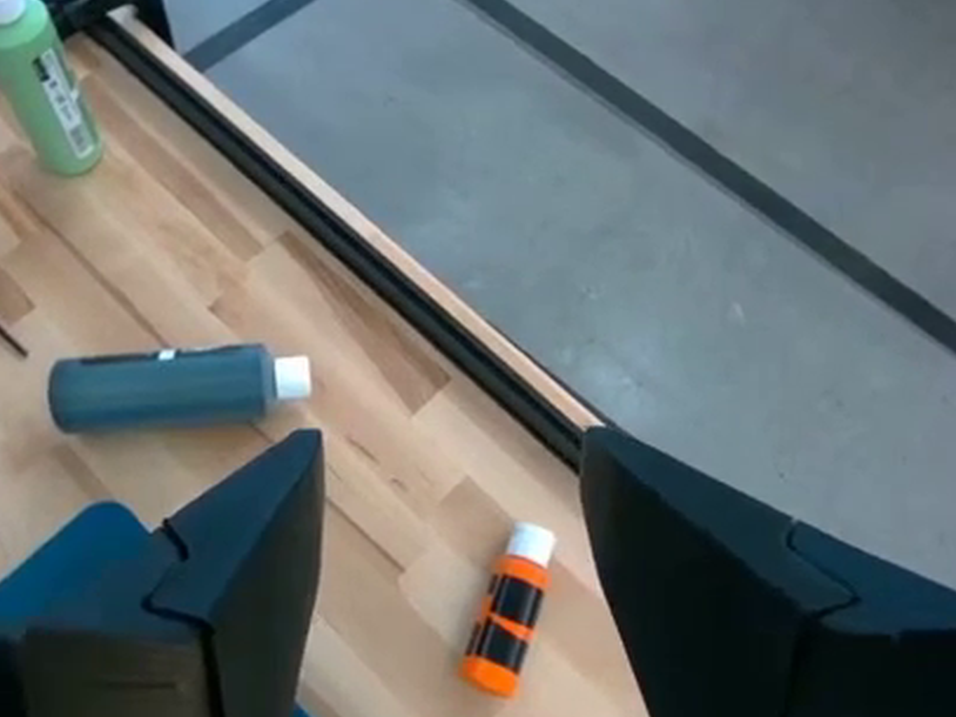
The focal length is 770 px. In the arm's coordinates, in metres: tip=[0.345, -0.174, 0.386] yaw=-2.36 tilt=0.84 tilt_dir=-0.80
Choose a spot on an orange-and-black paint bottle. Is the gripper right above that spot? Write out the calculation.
Orange-and-black paint bottle: at (520, 581)
Spot straight below the gripper: (410, 670)
Error right in the picture ~ 0.066 m
Error up in the picture ~ 0.048 m
Picture right, in the arm's axes = (cos(yaw), sin(yaw)) = (cos(-2.36), sin(-2.36)) = (-0.710, -0.704)
Picture up, in the arm's axes = (-sin(yaw), cos(yaw)) = (0.704, -0.710)
Move = error right * picture right + error up * picture up = 0.066 * (-0.710, -0.704) + 0.048 * (0.704, -0.710) = (-0.013, -0.081) m
Target = tip + move = (0.345, -0.174) + (-0.013, -0.081) = (0.332, -0.255) m
Distance to move = sqrt((-0.013)**2 + (-0.081)**2) = 0.082 m
Lined up (within 0.02 m)? 0.082 >= 0.02, so no
